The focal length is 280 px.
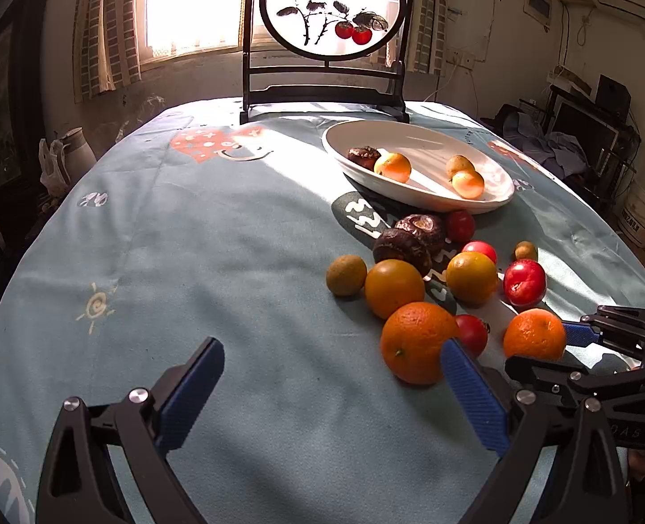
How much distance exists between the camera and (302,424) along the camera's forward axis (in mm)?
120

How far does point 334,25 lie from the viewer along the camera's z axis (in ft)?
1.35

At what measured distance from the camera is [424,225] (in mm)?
217

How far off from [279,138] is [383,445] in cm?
40.5

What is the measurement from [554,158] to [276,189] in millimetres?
1209

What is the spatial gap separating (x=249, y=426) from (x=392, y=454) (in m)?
0.07

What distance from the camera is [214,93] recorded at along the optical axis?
0.93 meters

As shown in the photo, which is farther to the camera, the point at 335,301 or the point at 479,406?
the point at 335,301

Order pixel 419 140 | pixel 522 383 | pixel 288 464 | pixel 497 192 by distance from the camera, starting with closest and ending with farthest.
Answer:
pixel 288 464 → pixel 522 383 → pixel 497 192 → pixel 419 140

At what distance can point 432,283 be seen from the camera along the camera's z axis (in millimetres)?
197

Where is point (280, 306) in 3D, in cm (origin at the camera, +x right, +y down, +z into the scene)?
(-2.7, 2.9, 17.5)

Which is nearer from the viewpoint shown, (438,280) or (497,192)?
(438,280)

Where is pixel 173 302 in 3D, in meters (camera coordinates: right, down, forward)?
(-0.103, 0.028, 0.169)

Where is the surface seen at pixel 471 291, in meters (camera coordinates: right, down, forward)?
(0.102, 0.020, 0.168)

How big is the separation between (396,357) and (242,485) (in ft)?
0.33

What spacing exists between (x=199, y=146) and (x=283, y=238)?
24.7 centimetres

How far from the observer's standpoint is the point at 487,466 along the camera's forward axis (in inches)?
3.77

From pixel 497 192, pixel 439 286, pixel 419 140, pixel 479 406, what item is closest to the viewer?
pixel 479 406

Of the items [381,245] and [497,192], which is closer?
[381,245]

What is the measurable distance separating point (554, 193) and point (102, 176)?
725mm

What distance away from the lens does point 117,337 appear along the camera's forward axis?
5.59 inches

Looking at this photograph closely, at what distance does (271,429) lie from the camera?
4.61 inches

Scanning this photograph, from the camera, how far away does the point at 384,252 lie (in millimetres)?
182
